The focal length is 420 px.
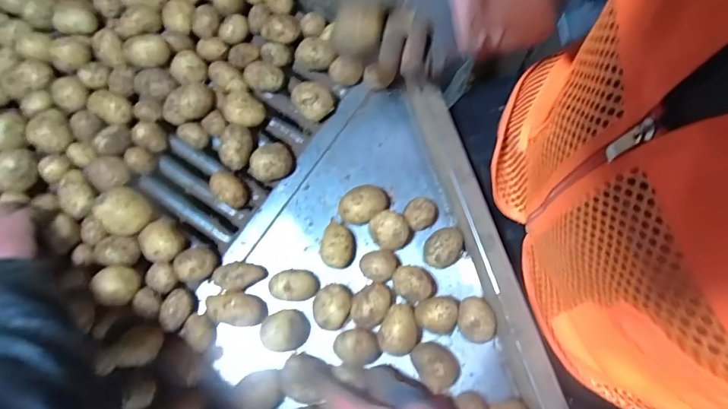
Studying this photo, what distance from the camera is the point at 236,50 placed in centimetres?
55.3

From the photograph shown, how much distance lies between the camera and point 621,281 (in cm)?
25.3

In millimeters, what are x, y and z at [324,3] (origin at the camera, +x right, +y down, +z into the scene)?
(-55, -277, 585)

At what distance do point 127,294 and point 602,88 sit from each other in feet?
1.557

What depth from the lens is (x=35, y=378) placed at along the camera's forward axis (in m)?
0.274

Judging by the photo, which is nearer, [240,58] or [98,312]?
[98,312]

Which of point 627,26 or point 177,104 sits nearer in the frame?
point 627,26

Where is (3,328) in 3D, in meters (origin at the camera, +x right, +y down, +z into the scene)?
(-0.259, 0.089, 0.305)

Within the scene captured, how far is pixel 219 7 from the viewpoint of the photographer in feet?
1.839

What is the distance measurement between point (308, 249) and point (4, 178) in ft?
1.156

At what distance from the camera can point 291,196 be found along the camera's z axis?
0.527 metres

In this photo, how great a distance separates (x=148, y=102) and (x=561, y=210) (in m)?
0.485

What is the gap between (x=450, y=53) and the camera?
43.1 cm

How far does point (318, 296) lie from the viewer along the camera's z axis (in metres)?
0.468

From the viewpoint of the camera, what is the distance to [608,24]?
9.48 inches

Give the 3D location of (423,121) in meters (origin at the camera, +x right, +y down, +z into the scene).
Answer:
(0.076, -0.105, 0.537)

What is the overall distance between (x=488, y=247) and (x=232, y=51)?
40.3cm

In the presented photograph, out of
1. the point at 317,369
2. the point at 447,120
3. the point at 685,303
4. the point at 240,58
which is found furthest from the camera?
the point at 240,58

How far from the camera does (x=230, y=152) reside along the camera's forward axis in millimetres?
514

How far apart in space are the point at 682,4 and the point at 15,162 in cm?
60.7

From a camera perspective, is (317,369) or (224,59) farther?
(224,59)

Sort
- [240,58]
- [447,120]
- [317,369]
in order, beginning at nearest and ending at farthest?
[317,369], [447,120], [240,58]

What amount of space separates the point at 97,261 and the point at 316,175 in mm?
266
